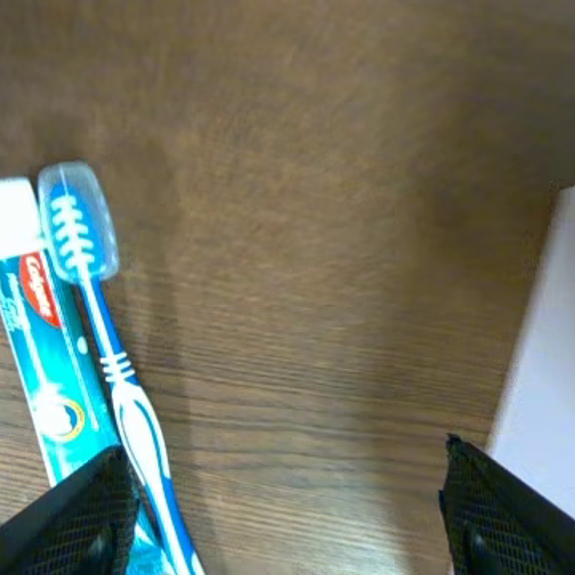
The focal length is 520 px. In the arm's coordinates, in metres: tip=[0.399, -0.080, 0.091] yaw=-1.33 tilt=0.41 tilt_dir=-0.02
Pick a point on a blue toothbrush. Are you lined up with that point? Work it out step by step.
Blue toothbrush: at (74, 206)
Going straight down, the gripper lands at: (260, 362)
Error right in the picture ≈ -0.060 m
Error up in the picture ≈ 0.054 m
Picture right, in the arm's axes = (cos(yaw), sin(yaw)) = (cos(-1.33), sin(-1.33)) = (0.238, -0.971)
Picture up, in the arm's axes = (-sin(yaw), cos(yaw)) = (0.971, 0.238)
Move = error right × picture right + error up × picture up = -0.060 × (0.238, -0.971) + 0.054 × (0.971, 0.238) = (0.038, 0.071) m
Goal = tip + move = (0.399, -0.080) + (0.038, 0.071) = (0.437, -0.009) m
Length of the move = √(0.038² + 0.071²) = 0.081 m
Lined up (within 0.02 m)? 0.081 ≥ 0.02, so no
